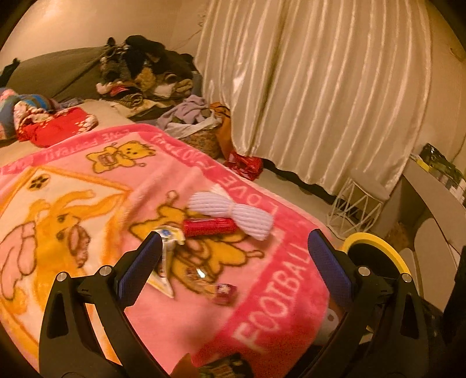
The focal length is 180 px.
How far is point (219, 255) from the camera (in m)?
0.271
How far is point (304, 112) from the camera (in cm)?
124.8
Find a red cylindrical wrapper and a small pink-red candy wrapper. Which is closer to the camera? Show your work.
Red cylindrical wrapper: pixel (208, 227), depth ≈ 28.2 cm
Small pink-red candy wrapper: pixel (224, 292), depth ≈ 18.9 cm
Comparison: 18.9 < 28.2
Closer to the camera: small pink-red candy wrapper
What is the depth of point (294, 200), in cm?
140.1
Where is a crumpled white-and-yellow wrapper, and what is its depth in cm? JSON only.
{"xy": [167, 262], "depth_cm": 22.6}
